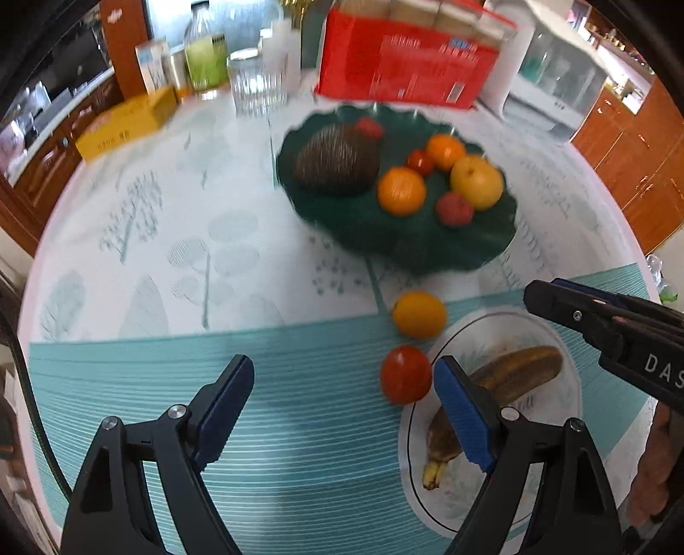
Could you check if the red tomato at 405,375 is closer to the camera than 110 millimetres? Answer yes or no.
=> No
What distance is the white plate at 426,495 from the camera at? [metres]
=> 0.132 metres
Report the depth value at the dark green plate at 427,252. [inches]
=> 7.7 inches
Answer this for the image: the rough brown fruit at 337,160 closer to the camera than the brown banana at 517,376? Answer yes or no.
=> No
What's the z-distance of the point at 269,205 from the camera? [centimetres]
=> 21.9 centimetres
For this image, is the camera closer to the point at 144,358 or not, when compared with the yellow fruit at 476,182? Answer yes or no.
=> Yes
